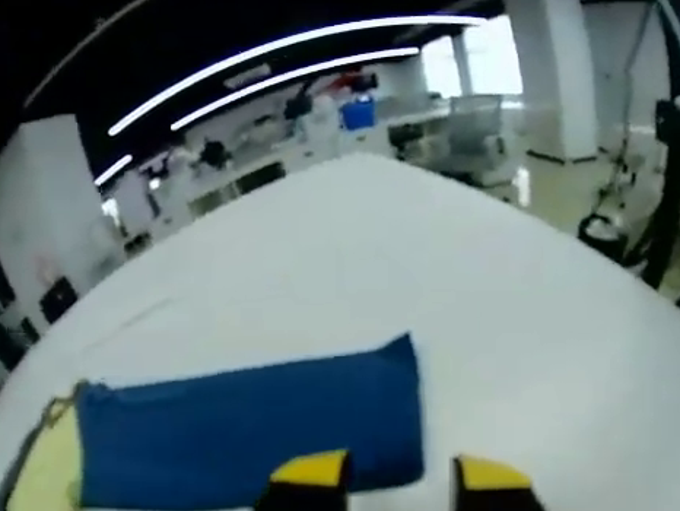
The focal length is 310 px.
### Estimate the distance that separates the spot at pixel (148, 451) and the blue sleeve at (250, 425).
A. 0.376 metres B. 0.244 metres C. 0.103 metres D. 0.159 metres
C. 0.103 metres

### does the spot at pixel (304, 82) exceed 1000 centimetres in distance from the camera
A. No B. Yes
A. No

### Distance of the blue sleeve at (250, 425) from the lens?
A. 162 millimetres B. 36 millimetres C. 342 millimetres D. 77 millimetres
A. 162 millimetres

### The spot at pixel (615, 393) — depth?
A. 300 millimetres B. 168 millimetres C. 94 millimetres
C. 94 millimetres

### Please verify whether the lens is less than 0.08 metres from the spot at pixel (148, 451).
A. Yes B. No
B. No

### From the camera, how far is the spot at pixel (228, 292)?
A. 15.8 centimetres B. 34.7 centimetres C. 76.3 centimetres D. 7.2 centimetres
B. 34.7 centimetres

